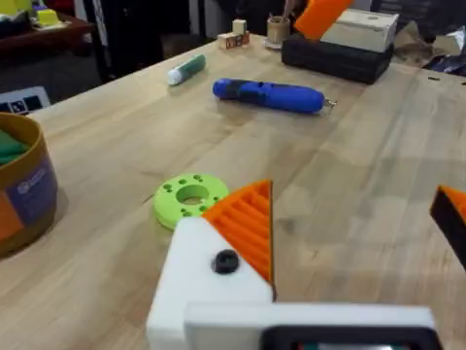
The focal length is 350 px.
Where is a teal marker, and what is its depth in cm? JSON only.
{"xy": [189, 68], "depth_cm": 74.5}
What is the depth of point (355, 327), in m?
0.099
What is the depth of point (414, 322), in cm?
10.0
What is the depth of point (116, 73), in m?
2.744
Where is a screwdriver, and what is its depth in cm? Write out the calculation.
Pixel: (280, 96)
Opposite edges: (214, 86), (334, 104)
Apparent size = √((334 - 214)² + (104 - 86)²) = 121 px
Actual size ≈ 23.1 cm
Distance from the camera = focal length · actual size / apparent size = 350 · 23.1 / 121 = 66.8 cm
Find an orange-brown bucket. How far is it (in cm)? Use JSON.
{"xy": [8, 193], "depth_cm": 31.7}
